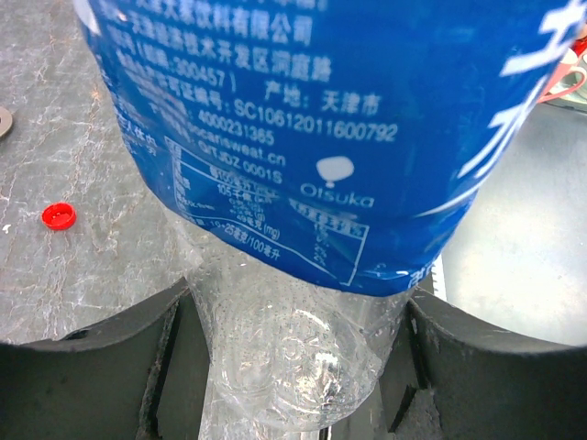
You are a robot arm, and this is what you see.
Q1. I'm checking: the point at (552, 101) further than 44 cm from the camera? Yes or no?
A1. Yes

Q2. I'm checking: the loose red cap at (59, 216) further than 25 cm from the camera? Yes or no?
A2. Yes

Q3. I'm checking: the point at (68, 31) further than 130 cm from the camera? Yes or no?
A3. No

